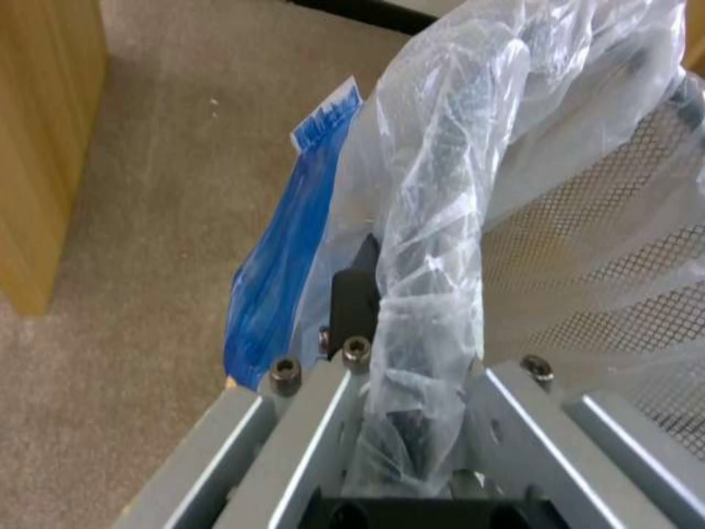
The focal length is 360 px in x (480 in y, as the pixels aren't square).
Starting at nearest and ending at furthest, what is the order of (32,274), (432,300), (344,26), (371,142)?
(432,300) → (371,142) → (32,274) → (344,26)

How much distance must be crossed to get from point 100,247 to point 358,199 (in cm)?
47.1

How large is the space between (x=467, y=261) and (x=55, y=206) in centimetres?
51.4

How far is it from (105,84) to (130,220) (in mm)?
220

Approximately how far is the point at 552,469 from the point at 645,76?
135mm

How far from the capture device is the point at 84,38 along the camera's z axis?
516 mm

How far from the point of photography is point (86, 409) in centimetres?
38.9

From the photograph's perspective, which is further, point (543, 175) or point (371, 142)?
point (543, 175)

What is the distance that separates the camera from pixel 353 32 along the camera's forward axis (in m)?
0.941

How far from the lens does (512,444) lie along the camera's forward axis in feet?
0.261

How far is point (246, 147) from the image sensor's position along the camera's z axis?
63.9 cm

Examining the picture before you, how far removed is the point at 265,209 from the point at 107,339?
0.853 ft

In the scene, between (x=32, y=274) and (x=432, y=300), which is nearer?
(x=432, y=300)

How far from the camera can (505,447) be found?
8.2 cm

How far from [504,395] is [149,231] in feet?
1.759

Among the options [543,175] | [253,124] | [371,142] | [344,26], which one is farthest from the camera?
[344,26]

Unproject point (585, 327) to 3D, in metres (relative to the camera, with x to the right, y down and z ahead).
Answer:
(0.139, 0.028, 0.212)

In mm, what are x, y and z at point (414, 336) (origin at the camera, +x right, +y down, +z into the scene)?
(17, 14, 95)

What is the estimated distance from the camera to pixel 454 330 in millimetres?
95

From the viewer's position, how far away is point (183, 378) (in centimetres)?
43.6

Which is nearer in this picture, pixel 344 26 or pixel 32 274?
pixel 32 274

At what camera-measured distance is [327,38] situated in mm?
883

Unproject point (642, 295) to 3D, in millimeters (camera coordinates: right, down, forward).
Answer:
(160, 13, 196)
